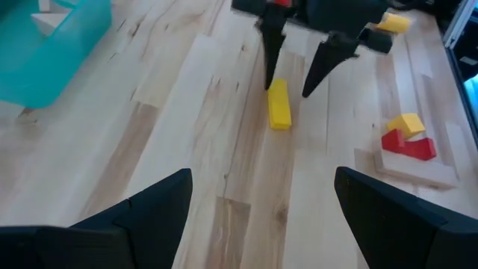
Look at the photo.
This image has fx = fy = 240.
Side offset from my fingertips to the red block at (419,149) in centimetres? Answer in a sentence. -> The left-right offset of the red block at (419,149) with respect to the end effector is 24.4 centimetres right.
What's the approach-axis offset to the red block at (419,149) from the fingertips in centimetres? Answer in a sentence. -> Along the gripper's pointing direction, the red block at (419,149) lies ahead of the fingertips by 22.1 centimetres.
